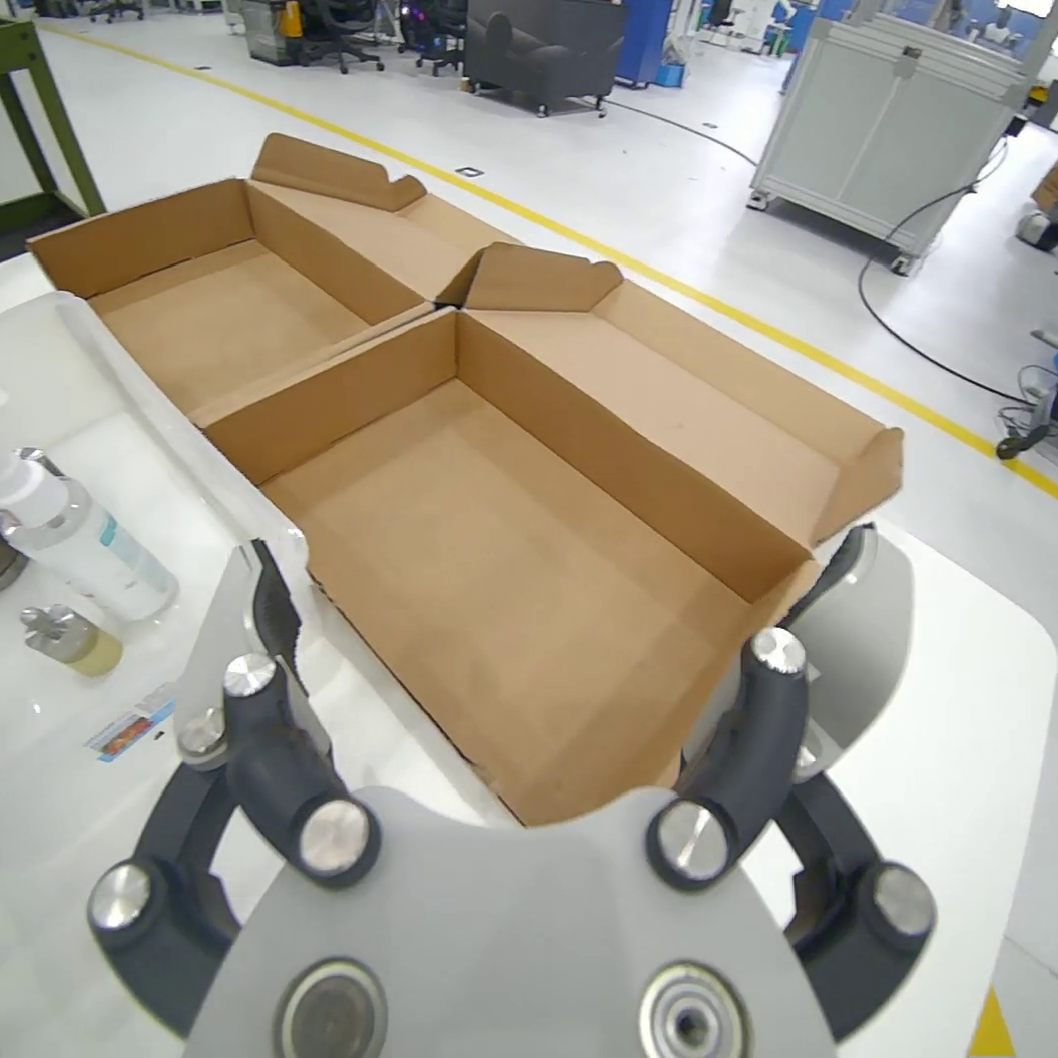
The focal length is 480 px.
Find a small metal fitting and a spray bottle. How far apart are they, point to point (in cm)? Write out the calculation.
Small metal fitting: pixel (72, 639), depth ~ 24.1 cm
Spray bottle: pixel (92, 552), depth ~ 23.5 cm
Difference in the image plane ~ 5.1 cm
Depth difference = 24.1 - 23.5 = 0.6 cm
Total distance = sqrt(difference in the image plane**2 + depth difference**2) = sqrt(5.1**2 + 0.6**2) = 5.1 cm
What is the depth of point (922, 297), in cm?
209.1
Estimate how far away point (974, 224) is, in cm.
288.9
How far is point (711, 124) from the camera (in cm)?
368.9
